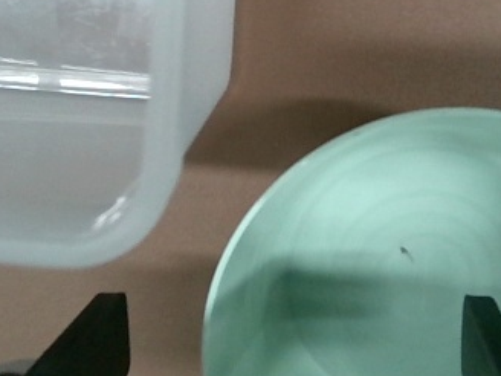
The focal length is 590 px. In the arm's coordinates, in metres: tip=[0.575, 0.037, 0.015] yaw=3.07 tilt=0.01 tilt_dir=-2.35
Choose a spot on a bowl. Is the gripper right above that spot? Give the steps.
Bowl: at (449, 288)
Where the gripper would land: (297, 307)
Offset right in the image ≈ 0.047 m
Offset up in the image ≈ 0.005 m
Image right, in the arm's axes = (cos(yaw), sin(yaw)) = (cos(3.07), sin(3.07)) = (-0.997, 0.072)
Image up, in the arm's axes = (-sin(yaw), cos(yaw)) = (-0.072, -0.997)
Move = offset right × image right + offset up × image up = 0.047 × (-0.997, 0.072) + 0.005 × (-0.072, -0.997) = (-0.047, -0.002) m
Goal = tip + move = (0.575, 0.037) + (-0.047, -0.002) = (0.528, 0.035) m
Distance to move = √((-0.047)² + (-0.002)²) = 0.047 m
Lined up (within 0.02 m)? 0.047 ≥ 0.02, so no
